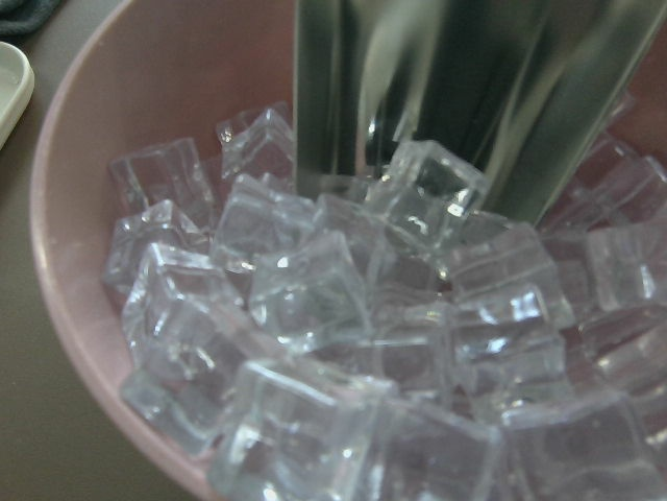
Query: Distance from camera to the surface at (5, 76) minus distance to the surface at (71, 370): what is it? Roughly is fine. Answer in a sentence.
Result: The surface at (5, 76) is 0.07 m farther back.
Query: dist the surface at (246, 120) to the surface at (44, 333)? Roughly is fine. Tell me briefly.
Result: 0.12 m or so.
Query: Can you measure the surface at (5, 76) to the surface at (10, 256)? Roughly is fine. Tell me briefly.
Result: About 0.11 m, straight-line.
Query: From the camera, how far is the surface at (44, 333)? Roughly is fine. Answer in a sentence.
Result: It's 0.21 m away.
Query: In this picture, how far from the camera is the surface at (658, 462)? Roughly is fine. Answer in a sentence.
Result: It's about 0.11 m away.
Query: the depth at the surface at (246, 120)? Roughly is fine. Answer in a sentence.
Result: The surface at (246, 120) sits about 0.19 m away.
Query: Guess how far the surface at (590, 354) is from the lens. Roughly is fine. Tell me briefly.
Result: Looks like 0.14 m.
